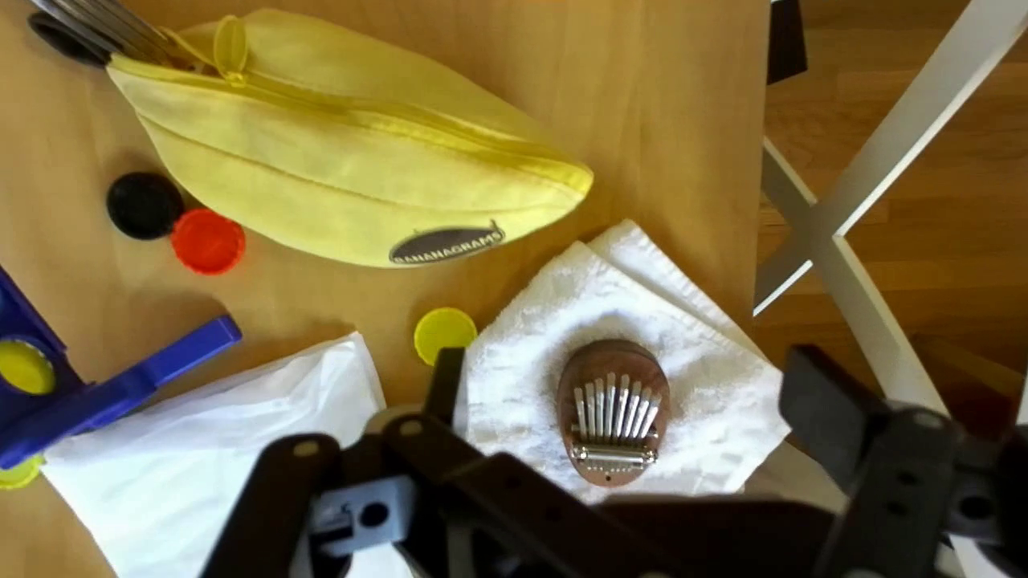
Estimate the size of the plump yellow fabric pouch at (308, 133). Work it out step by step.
Real span: about 19.5 cm
Endpoints: (110, 63), (554, 222)
Apparent span = sqrt((554 - 110)^2 + (222 - 63)^2) = 472 px
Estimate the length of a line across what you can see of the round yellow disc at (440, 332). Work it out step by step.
Real span: about 3.2 cm
Endpoints: (414, 348), (469, 317)
Apparent span = sqrt((469 - 414)^2 + (348 - 317)^2) = 63 px
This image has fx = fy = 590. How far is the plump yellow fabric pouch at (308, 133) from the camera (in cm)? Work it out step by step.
Distance = focal length * real span / apparent span = 590 * 19.5 / 472 = 24.4 cm
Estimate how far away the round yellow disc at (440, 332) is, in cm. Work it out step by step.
Distance = focal length * real span / apparent span = 590 * 3.2 / 63 = 30.0 cm
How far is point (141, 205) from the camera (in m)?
0.275
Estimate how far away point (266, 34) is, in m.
0.243
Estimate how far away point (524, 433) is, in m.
0.293
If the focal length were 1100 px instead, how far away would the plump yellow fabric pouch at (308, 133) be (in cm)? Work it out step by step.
Distance = focal length * real span / apparent span = 1100 * 19.5 / 472 = 45.4 cm
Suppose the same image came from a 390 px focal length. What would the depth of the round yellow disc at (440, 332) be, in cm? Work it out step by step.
Distance = focal length * real span / apparent span = 390 * 3.2 / 63 = 19.8 cm
